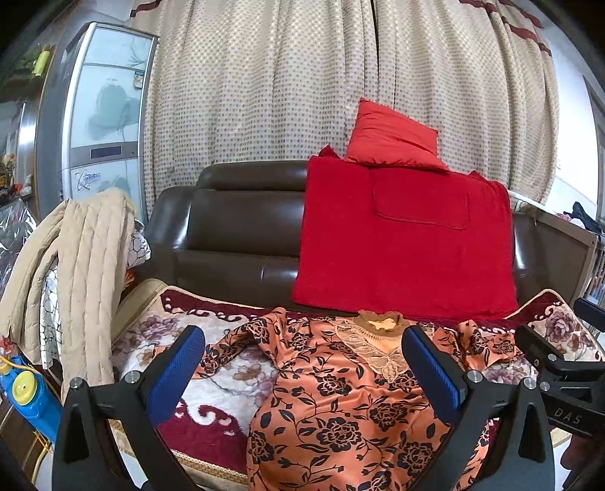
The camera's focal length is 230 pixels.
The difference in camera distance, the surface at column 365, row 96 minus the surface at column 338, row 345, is 36.4 cm.
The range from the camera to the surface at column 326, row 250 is 73.4 cm.
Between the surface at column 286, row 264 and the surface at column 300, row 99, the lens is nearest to the surface at column 286, row 264.
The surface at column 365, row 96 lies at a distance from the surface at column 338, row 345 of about 105.1 cm.
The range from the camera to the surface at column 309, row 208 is 76.5 cm.
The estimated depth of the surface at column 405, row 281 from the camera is 69.6 cm.
